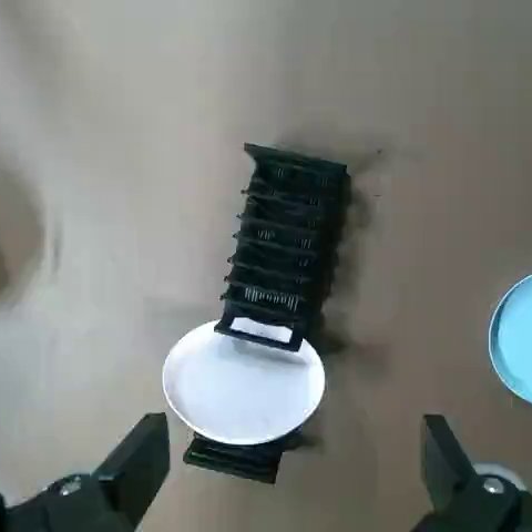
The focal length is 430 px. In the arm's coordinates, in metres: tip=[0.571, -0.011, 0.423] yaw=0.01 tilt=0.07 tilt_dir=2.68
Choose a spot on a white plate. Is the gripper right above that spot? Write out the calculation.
White plate: at (243, 392)
Spot straight below the gripper: (335, 281)
Offset right in the picture ≈ -0.103 m
Offset up in the picture ≈ -0.118 m
Picture right, in the arm's axes = (cos(yaw), sin(yaw)) = (cos(0.01), sin(0.01)) = (1.000, 0.010)
Picture up, in the arm's axes = (-sin(yaw), cos(yaw)) = (-0.010, 1.000)
Move = offset right × picture right + offset up × picture up = -0.103 × (1.000, 0.010) + (-0.118) × (-0.010, 1.000) = (-0.102, -0.119) m
New position = tip + move = (0.571, -0.011) + (-0.102, -0.119) = (0.469, -0.130) m
Distance to move = √((-0.102)² + (-0.119)²) = 0.157 m
Lined up (within 0.02 m)? 0.157 ≥ 0.02, so no
